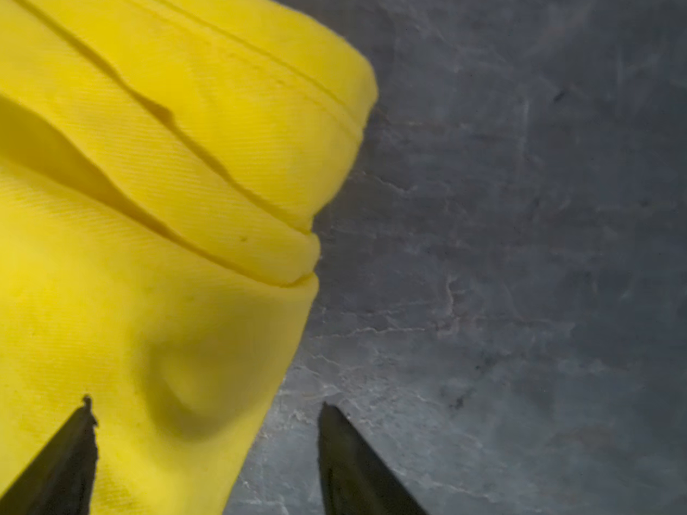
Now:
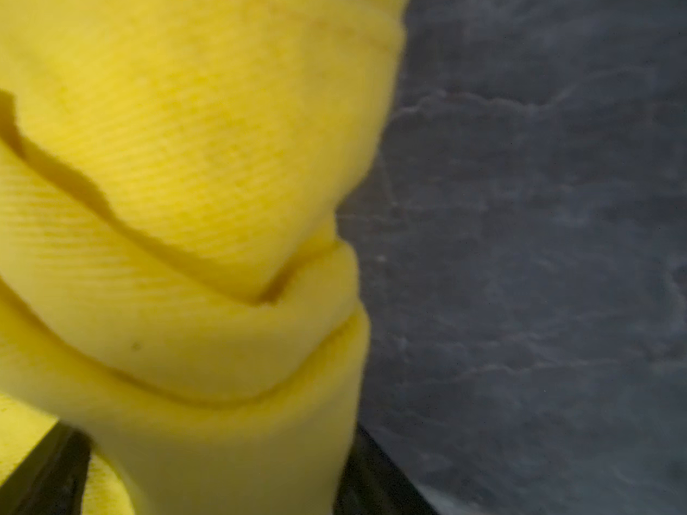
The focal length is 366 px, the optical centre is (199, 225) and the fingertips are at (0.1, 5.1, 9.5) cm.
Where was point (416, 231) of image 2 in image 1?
[340, 244]
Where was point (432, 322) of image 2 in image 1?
[341, 298]
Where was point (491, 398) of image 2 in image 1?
[365, 348]
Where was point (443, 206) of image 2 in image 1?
[356, 232]
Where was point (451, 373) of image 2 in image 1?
[346, 331]
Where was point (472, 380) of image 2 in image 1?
[357, 336]
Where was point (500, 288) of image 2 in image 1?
[377, 283]
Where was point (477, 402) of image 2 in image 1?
[357, 350]
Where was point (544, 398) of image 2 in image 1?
[389, 349]
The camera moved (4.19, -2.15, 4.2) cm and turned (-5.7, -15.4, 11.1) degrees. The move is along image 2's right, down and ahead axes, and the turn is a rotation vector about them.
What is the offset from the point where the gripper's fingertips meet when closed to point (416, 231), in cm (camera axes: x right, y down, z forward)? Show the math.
Same point in image 1: (340, 244)
Lens distortion: small
Without the rotation = (340, 244) rotated by (5.7, 15.4, -11.1) degrees = (467, 165)
Shift in y = 165 - 231 = -66 px
Pixels from centre = 165 - 225 = -60 px
Depth = (focal length × move down - pixels from centre × move ahead) / shift = (366 × (-2.15) - (-60) × 4.2) / (-66) = (-786.9 - (-252)) / (-66) = -534.9 / (-66) = 8.1 cm
Right of the camera = (x - centre x) × depth / focal length = (416 - 199) × 8.1 / 366 = 4.8 cm
Down from the camera = (y - centre y) × depth / focal length = (231 - 225) × 8.1 / 366 = 0.1 cm
From the fingertips = (right, down, depth) - fingertips = (4.8, 0.1, 8.1) - (0.1, 5.1, 9.5) = (4.7, -5.0, -1.4) cm
Between the fingers? no
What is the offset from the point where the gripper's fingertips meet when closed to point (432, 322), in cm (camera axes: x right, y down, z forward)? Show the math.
Same point in image 1: (341, 298)
Lens distortion: small
Without the rotation = (341, 298) rotated by (5.7, 15.4, -11.1) degrees = (478, 226)
Shift in y = 226 - 322 = -96 px
Pixels from centre = 226 - 225 = 1 px
Depth = (focal length × move down - pixels from centre × move ahead) / shift = (366 × (-2.15) - 1 × 4.2) / (-96) = (-786.9 - 4.2) / (-96) = -791.1 / (-96) = 8.2 cm
Right of the camera ≈ 5.2 cm
Down from the camera ≈ 2.0 cm
From the fingertips = (right, down, depth) - fingertips = (5.2, 2.0, 8.2) - (0.1, 5.1, 9.5) = (5.1, -3.1, -1.3) cm
Between the fingers? no
